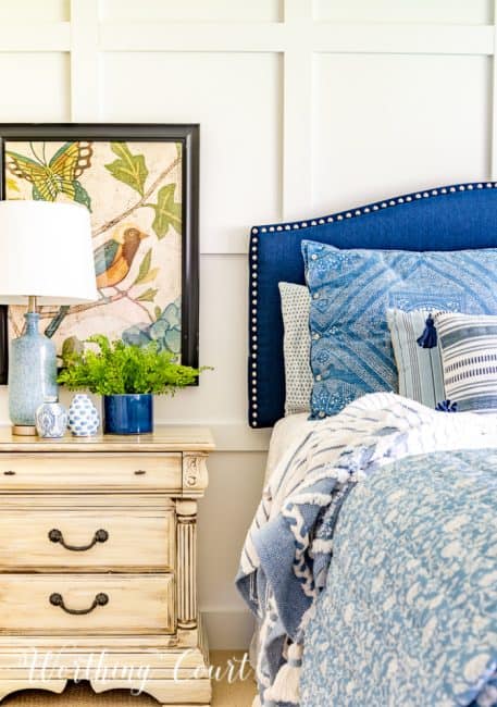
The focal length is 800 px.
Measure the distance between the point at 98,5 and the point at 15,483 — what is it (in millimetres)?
1550

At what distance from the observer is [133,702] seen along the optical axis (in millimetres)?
2156

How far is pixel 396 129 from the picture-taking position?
2.65 metres

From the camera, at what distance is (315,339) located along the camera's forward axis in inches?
91.7

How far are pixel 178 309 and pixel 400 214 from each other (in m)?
0.77

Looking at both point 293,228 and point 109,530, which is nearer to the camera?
point 109,530

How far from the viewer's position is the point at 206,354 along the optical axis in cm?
264

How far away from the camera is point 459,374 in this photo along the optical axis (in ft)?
6.42

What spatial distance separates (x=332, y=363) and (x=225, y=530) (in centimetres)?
73

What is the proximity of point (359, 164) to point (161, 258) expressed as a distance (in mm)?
721

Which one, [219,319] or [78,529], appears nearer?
[78,529]

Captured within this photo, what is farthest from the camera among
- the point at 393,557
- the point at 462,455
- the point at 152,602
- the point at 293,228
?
the point at 293,228

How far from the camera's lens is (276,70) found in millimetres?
2625

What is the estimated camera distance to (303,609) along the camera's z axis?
1260 millimetres

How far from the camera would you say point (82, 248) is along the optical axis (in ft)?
7.61

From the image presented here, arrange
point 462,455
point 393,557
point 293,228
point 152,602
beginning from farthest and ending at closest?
point 293,228 > point 152,602 > point 462,455 > point 393,557

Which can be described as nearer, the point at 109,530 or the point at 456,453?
the point at 456,453

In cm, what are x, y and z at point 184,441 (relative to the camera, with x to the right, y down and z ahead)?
(-17, 24, 217)

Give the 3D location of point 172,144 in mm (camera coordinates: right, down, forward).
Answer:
(-246, -677, 2598)

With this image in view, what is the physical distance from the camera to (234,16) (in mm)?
2613

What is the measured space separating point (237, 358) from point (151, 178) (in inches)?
25.4

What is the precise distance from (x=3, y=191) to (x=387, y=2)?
4.59 feet

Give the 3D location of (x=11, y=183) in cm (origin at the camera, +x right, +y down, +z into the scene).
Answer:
(-77, -55, 261)
